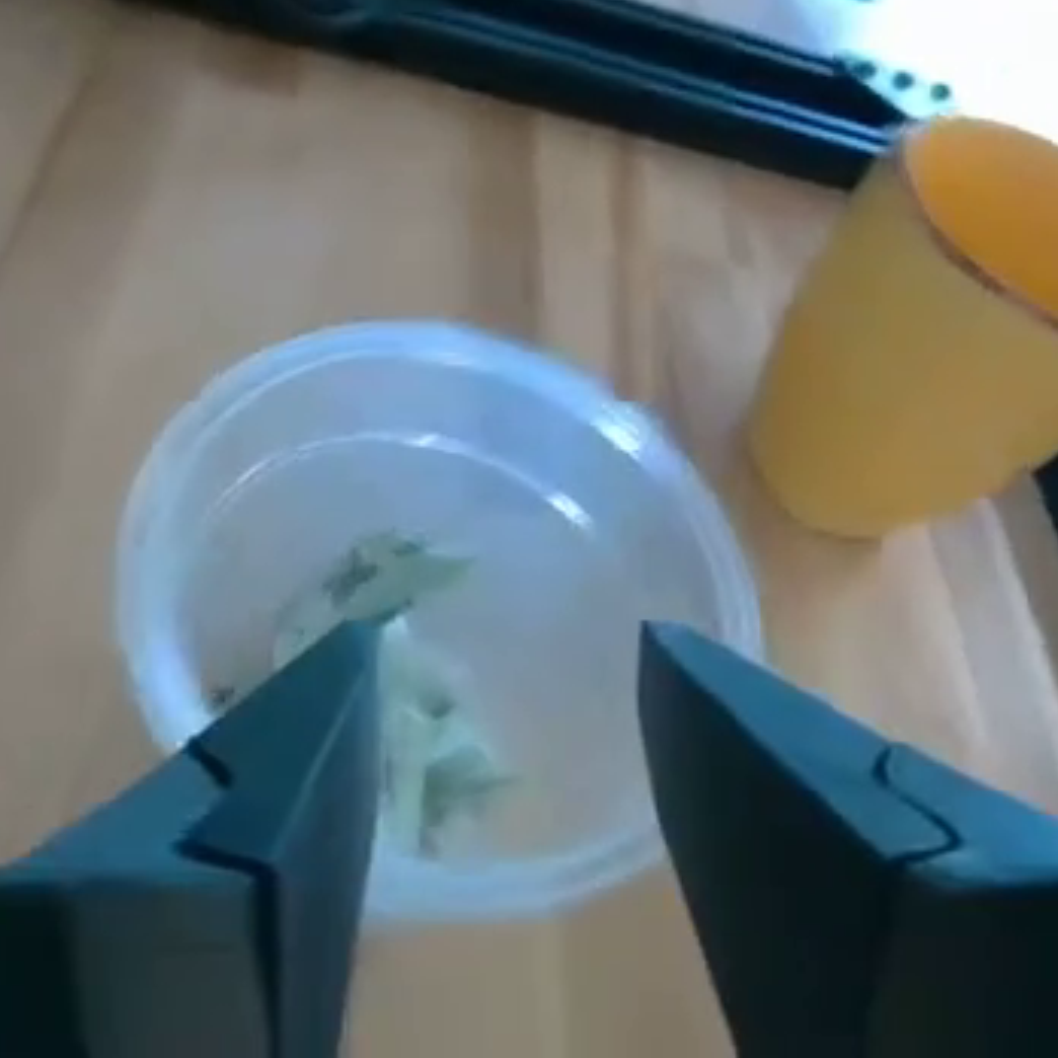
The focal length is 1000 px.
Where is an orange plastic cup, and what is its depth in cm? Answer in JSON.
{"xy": [1001, 302], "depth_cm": 21.9}
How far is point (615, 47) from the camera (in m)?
0.415
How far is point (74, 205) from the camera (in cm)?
30.6
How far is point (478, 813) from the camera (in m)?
0.216
